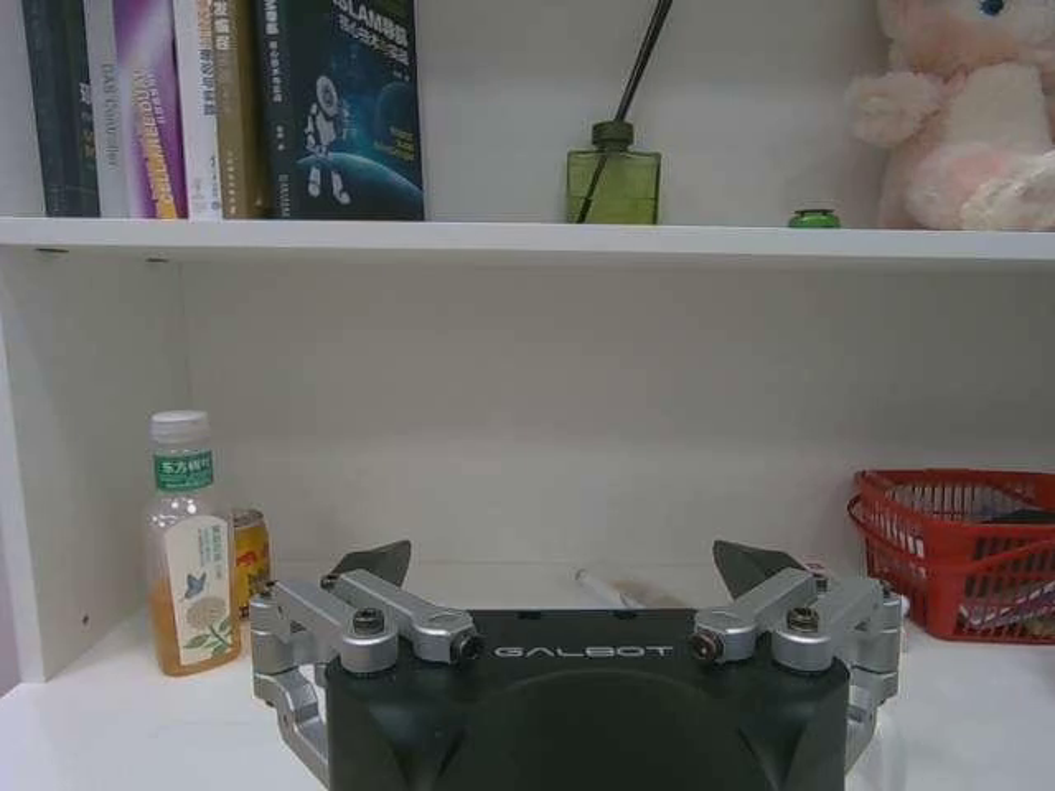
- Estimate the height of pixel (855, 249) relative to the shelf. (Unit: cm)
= 32.3
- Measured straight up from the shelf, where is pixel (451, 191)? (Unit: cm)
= 38.7
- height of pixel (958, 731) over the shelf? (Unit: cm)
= 0.0
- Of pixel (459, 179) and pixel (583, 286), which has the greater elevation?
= pixel (459, 179)
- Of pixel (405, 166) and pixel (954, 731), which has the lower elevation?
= pixel (954, 731)
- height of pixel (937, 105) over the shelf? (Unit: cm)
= 45.2
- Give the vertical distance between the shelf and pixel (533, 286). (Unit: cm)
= 29.6
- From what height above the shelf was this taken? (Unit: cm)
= 29.1
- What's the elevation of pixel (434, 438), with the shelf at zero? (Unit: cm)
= 13.6
